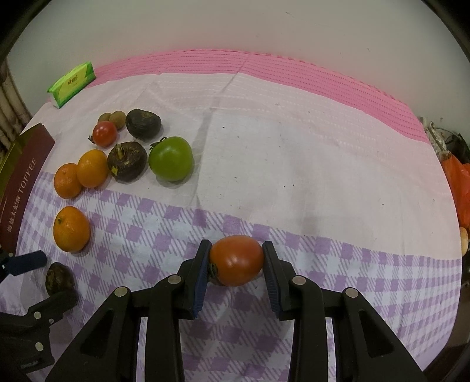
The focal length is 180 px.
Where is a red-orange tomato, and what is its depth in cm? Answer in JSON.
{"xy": [236, 260], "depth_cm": 9.7}
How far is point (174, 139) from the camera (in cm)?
13.2
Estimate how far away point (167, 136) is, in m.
0.18
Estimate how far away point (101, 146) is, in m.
0.16
